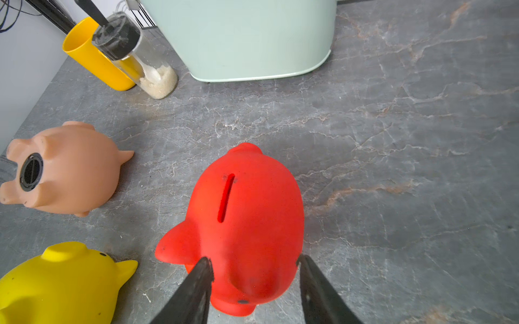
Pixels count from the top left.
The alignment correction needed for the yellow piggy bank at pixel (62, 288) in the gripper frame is 17.6 cm to the left and 8.3 cm down.
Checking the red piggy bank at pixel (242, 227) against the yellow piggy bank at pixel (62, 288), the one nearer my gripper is the red piggy bank.
